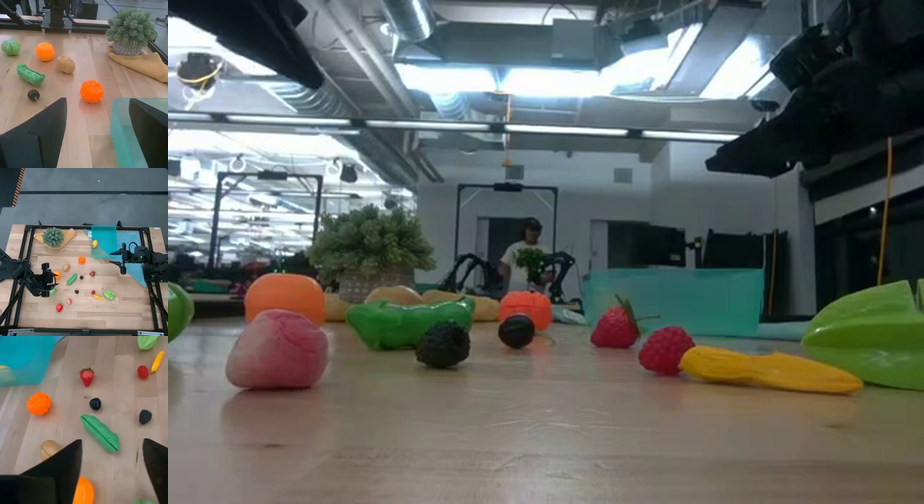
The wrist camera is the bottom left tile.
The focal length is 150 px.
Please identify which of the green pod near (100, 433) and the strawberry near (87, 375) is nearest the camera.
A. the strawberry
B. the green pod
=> B
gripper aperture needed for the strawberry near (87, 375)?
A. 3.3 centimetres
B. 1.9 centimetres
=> A
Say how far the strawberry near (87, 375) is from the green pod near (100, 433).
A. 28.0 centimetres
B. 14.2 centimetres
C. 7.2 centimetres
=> B
